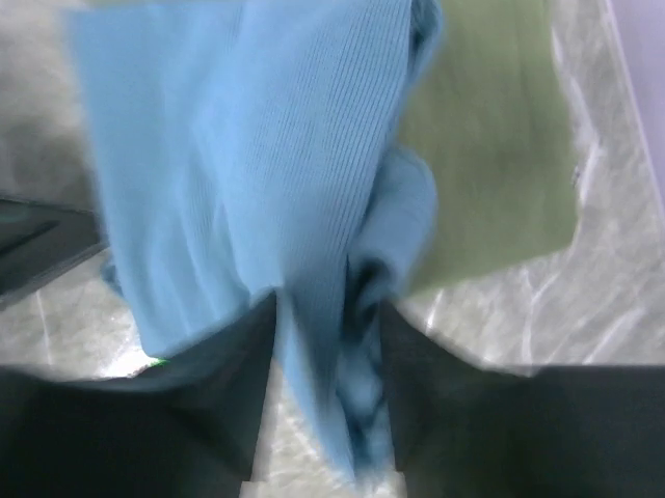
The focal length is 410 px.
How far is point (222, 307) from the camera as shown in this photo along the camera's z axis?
0.730 feet

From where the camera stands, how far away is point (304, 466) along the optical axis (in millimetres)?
323

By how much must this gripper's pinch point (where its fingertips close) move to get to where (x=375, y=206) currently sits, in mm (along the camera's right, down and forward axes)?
(18, -33, 2)

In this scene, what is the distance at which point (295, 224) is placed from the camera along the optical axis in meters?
0.147

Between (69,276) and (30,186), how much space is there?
63 millimetres

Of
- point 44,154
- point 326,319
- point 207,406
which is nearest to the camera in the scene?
point 207,406

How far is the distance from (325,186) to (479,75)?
0.136 meters

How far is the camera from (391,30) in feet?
0.481

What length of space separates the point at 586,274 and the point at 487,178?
5.30 inches

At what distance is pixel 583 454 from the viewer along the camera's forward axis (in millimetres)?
29

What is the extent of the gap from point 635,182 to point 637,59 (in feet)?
0.268

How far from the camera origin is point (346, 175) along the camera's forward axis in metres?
0.145

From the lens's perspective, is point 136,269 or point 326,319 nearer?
point 326,319

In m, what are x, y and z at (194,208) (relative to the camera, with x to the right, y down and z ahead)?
(-0.076, -0.020, 0.213)

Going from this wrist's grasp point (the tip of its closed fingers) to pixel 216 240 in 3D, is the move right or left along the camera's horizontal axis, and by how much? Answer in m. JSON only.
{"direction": "left", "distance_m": 0.059}

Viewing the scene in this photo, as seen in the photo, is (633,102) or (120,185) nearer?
(120,185)

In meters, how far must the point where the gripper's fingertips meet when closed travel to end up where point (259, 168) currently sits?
0.055

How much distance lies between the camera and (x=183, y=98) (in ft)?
0.663

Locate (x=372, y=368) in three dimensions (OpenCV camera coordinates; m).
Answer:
(0.011, 0.042, 0.140)

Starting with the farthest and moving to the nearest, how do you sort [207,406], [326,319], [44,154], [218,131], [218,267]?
[44,154], [218,267], [218,131], [326,319], [207,406]

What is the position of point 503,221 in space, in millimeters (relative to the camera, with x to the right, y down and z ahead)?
(95, -15, 236)

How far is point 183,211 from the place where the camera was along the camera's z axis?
0.713ft

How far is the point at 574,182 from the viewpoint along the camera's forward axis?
0.238 m

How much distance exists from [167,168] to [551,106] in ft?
0.708

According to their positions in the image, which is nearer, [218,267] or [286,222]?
[286,222]

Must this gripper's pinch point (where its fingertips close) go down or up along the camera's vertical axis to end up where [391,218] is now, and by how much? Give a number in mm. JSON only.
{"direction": "up", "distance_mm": 29}

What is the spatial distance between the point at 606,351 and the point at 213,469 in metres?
0.340
